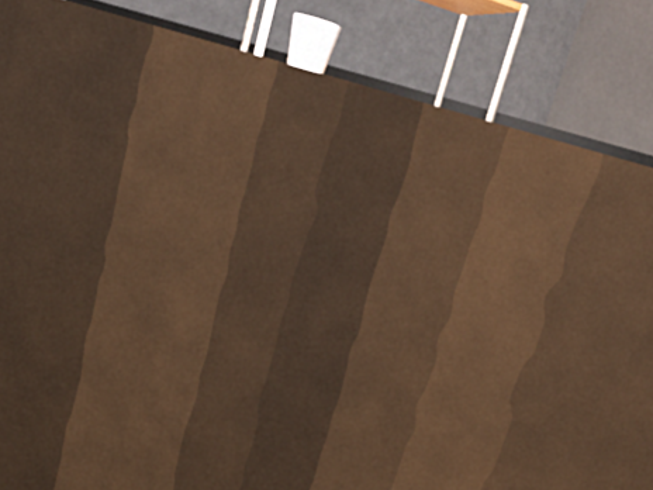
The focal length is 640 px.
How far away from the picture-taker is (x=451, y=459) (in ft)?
1.566

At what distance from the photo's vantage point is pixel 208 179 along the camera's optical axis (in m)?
0.534

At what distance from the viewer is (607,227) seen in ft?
1.352

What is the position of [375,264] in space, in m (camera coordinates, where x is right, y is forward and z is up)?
(0.037, 0.483, -0.014)

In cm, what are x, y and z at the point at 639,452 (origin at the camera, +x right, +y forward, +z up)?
(20.7, 42.2, -13.7)

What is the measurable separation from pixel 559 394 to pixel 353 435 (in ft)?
0.529

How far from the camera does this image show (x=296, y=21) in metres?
0.983

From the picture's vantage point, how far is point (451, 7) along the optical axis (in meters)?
1.146

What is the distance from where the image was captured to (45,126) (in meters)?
0.600

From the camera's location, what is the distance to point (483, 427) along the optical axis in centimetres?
46.4

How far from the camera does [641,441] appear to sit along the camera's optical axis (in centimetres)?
42.1

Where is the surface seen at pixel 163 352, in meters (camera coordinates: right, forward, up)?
(-0.141, 0.575, -0.093)

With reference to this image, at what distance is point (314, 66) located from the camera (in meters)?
0.995
